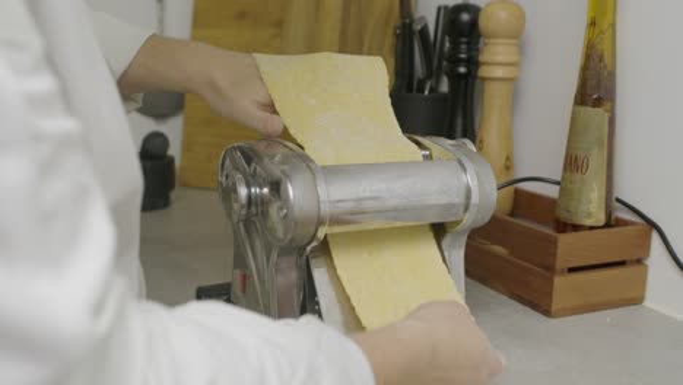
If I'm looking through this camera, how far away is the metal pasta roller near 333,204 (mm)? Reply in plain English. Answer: Approximately 866 millimeters.
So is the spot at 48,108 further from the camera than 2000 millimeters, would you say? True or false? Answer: false
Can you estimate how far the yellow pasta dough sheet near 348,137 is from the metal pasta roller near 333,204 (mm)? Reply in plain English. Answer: About 86 millimeters.
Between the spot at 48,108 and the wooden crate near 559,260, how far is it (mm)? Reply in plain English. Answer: It's about 574 millimeters.
